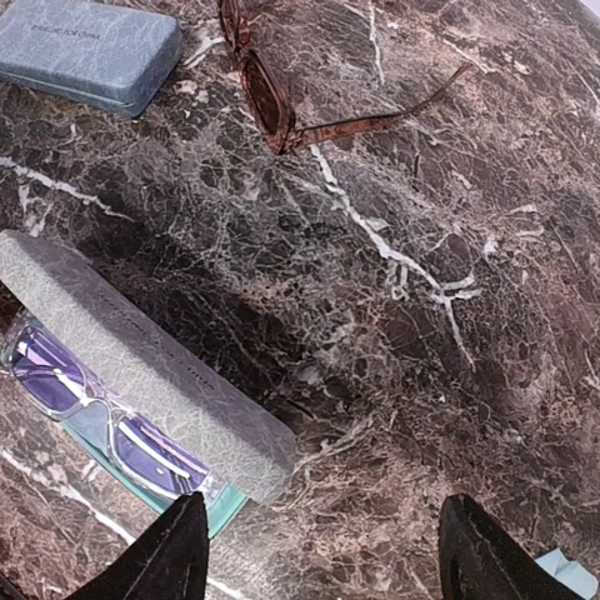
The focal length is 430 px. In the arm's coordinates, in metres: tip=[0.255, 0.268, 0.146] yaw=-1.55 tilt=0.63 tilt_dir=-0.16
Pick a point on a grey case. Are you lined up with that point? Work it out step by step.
Grey case: at (246, 446)
Going straight down, the gripper lands at: (302, 464)
Gap right in the image ≈ -0.021 m
Gap up in the image ≈ 0.009 m
Image right, in the arm's axes = (cos(yaw), sin(yaw)) = (cos(-1.55), sin(-1.55)) = (0.021, -1.000)
Image up, in the arm's axes = (-sin(yaw), cos(yaw)) = (1.000, 0.021)
Move = gap right × image right + gap up × image up = -0.021 × (0.021, -1.000) + 0.009 × (1.000, 0.021) = (0.009, 0.021) m
Goal = tip + move = (0.255, 0.268) + (0.009, 0.021) = (0.264, 0.289) m
Distance to move = √(0.009² + 0.021²) = 0.023 m
Lined up (within 0.02 m)? 0.023 ≥ 0.02, so no
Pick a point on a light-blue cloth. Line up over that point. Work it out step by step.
Light-blue cloth: at (568, 571)
Going straight down, the gripper lands at: (302, 464)
Gap right in the image ≈ 0.190 m
Gap up in the image ≈ -0.115 m
Image right, in the arm's axes = (cos(yaw), sin(yaw)) = (cos(-1.55), sin(-1.55)) = (0.021, -1.000)
Image up, in the arm's axes = (-sin(yaw), cos(yaw)) = (1.000, 0.021)
Move = gap right × image right + gap up × image up = 0.190 × (0.021, -1.000) + (-0.115) × (1.000, 0.021) = (-0.111, -0.192) m
Goal = tip + move = (0.255, 0.268) + (-0.111, -0.192) = (0.144, 0.076) m
Distance to move = √((-0.111)² + (-0.192)²) = 0.222 m
Already lined up (within 0.02 m)? 0.222 ≥ 0.02, so no
